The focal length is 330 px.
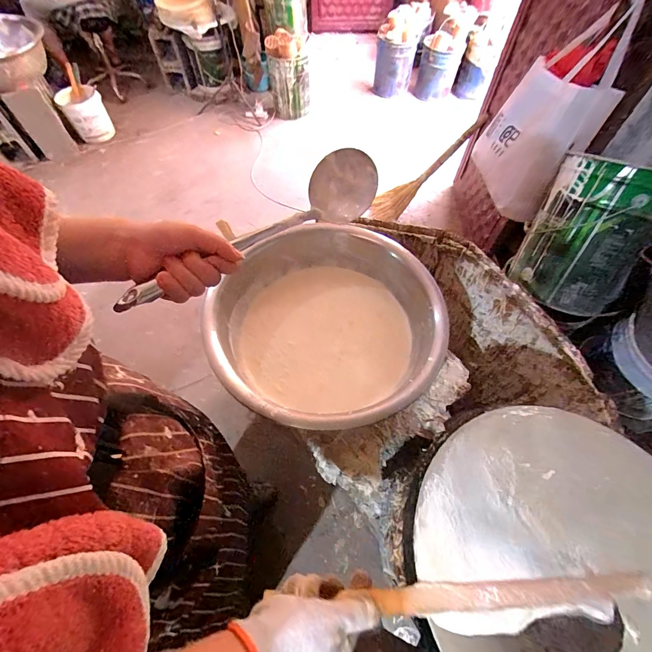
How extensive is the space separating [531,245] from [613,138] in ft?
1.687

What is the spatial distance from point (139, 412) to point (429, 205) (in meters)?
2.038

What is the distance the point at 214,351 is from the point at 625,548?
66.2cm

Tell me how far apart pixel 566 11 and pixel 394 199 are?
3.210 ft

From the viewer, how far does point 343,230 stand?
829mm

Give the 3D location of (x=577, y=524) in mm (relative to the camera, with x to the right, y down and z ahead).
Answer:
(317, 251, 419)

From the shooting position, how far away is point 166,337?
5.051ft

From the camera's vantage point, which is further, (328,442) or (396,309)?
(396,309)

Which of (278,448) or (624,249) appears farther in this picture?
(278,448)

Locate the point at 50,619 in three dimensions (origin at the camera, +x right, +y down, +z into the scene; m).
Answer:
(-0.131, 0.139, 0.158)

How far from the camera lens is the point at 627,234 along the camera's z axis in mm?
814

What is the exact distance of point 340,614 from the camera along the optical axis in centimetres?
33.8

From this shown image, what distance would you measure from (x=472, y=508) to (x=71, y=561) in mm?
430

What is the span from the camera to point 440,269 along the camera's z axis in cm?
102.6

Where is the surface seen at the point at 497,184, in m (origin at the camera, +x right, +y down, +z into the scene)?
(0.564, -0.465, 1.091)

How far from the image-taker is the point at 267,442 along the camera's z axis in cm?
132.6

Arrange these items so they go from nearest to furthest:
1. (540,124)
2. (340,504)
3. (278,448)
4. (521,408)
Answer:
(521,408) → (540,124) → (340,504) → (278,448)

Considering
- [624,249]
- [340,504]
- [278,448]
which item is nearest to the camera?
[624,249]

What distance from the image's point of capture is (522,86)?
98.8 centimetres

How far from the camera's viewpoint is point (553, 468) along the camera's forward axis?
452mm

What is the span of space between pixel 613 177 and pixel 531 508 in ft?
2.605

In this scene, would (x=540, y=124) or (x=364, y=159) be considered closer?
(x=364, y=159)

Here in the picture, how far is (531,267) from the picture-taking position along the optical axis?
97.6 centimetres
